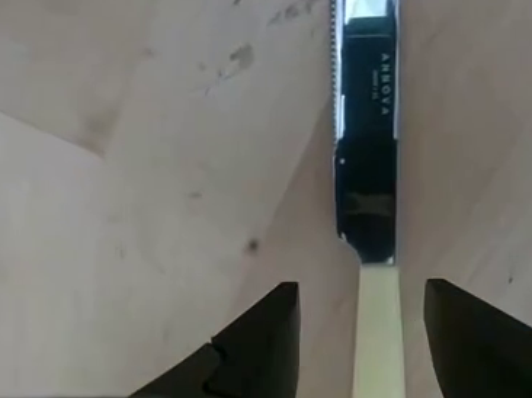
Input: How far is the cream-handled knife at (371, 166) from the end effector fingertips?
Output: 31 millimeters
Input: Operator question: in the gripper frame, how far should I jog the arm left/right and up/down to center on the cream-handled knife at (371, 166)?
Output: right 3 millimeters, up 28 millimeters
